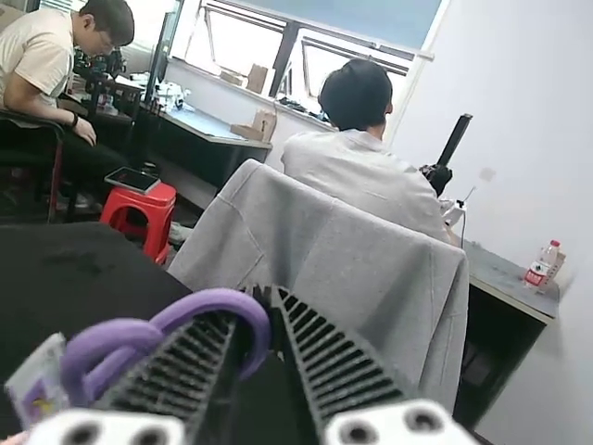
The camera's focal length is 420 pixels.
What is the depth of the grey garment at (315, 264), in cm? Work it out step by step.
Actual span: about 54.2 cm
Endpoints: (204, 213), (464, 334)
Apparent span = sqrt((464 - 204)^2 + (334 - 213)^2) = 287 px
Depth = focal length * actual span / apparent span = 420 * 54.2 / 287 = 79.3 cm
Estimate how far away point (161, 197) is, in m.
1.834
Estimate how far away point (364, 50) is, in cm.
235.4
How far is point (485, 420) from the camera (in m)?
1.806
